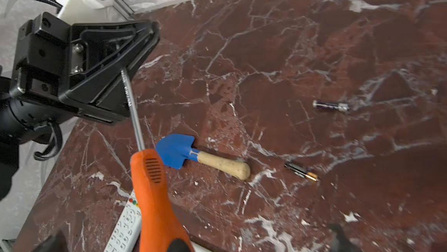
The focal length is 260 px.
Q: Which way, and how far, should the hand shift sideways to be centered on the screwdriver at (149, 185)?
1. left by 2.3cm 2. right by 2.3cm
A: 1. left by 2.3cm
Q: Robot self-check: advance 2.2cm in gripper direction; still short of the screwdriver at (149, 185)?
1. Yes 2. No
A: 1. Yes
